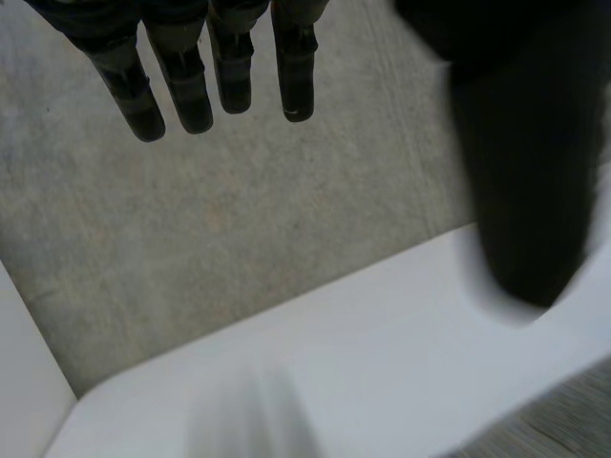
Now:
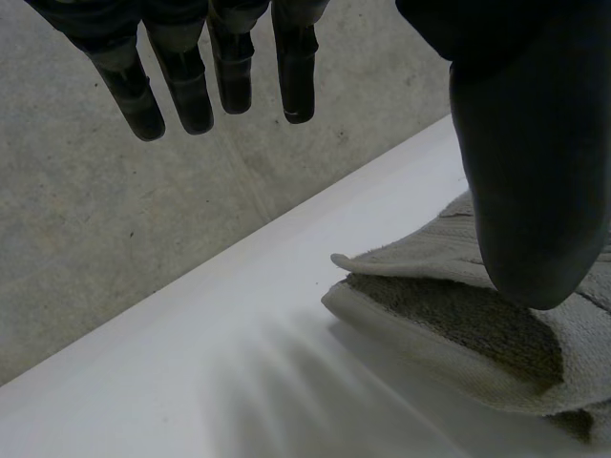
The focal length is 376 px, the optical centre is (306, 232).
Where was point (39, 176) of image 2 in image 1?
[222, 149]
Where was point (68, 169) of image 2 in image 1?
[249, 146]
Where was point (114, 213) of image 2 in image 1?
[283, 200]
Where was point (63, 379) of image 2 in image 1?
[228, 375]
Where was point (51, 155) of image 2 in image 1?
[236, 129]
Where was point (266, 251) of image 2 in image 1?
[458, 273]
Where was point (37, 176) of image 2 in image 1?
[220, 150]
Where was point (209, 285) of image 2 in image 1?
[389, 301]
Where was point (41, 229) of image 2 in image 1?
[212, 206]
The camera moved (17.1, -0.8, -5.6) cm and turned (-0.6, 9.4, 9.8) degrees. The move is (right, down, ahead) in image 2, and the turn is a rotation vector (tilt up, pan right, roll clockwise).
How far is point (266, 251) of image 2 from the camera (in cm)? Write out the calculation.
In image 1: (458, 273)
Lens distortion: small
Corrected for the turn = (458, 273) rotated by (0.6, -9.4, -9.8) degrees = (394, 247)
Disparity in x = 394 − 266 = 128 px
Pixels from centre = 394 − 306 = 88 px
Depth = (focal length × move right − pixels from centre × move ahead) ÷ disparity = (376 × 17.1 − 88 × (-5.6)) ÷ 128 = (6429.6 − (-492.8)) ÷ 128 = 6922.4 ÷ 128 = 54.1 cm
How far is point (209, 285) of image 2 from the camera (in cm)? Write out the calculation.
In image 1: (389, 301)
Lens distortion: small
Corrected for the turn = (389, 301) rotated by (0.6, -9.4, -9.8) degrees = (336, 286)
Disparity in x = 336 − 209 = 127 px
Pixels from centre = 336 − 306 = 30 px
Depth = (focal length × move right − pixels from centre × move ahead) ÷ disparity = (376 × 17.1 − 30 × (-5.6)) ÷ 127 = (6429.6 − (-168)) ÷ 127 = 6597.6 ÷ 127 = 51.9 cm
